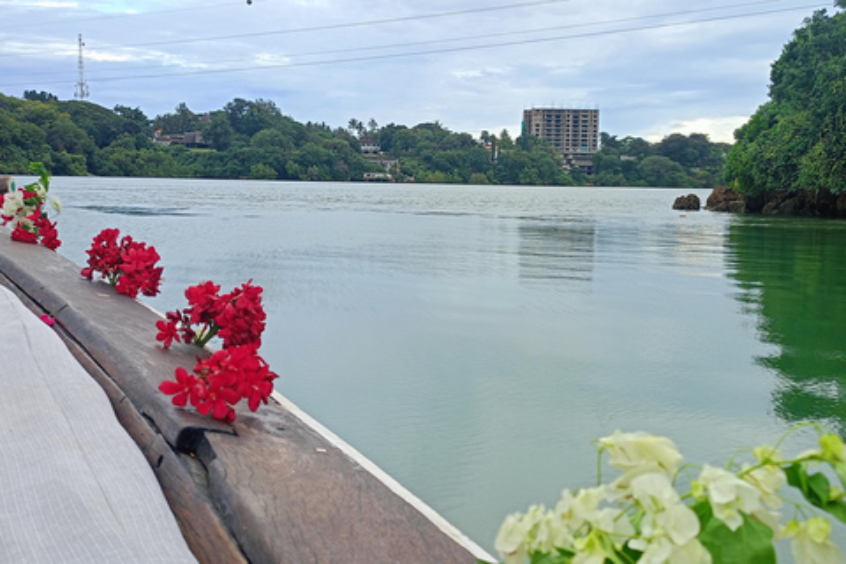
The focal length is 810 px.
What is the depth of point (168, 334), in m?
2.395
